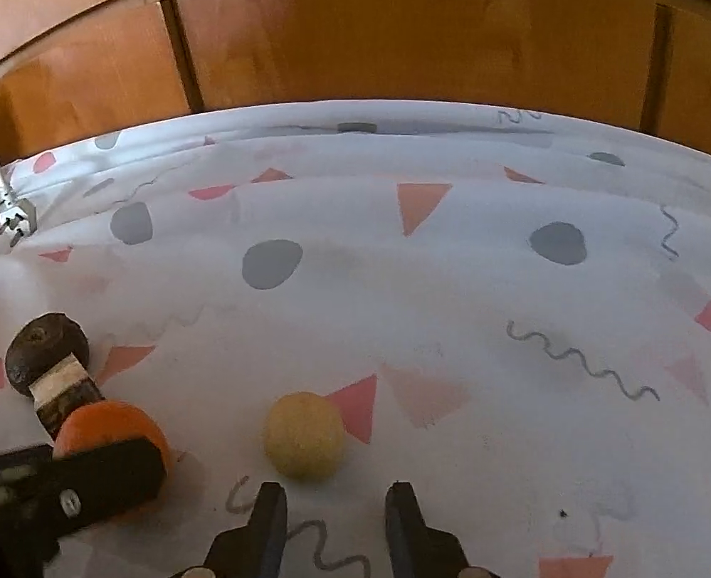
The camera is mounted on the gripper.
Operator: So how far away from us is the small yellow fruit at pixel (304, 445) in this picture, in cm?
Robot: 11.8
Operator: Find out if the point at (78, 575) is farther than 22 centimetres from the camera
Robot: no
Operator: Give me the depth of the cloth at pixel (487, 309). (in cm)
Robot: 17.3
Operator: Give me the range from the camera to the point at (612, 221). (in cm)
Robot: 19.1
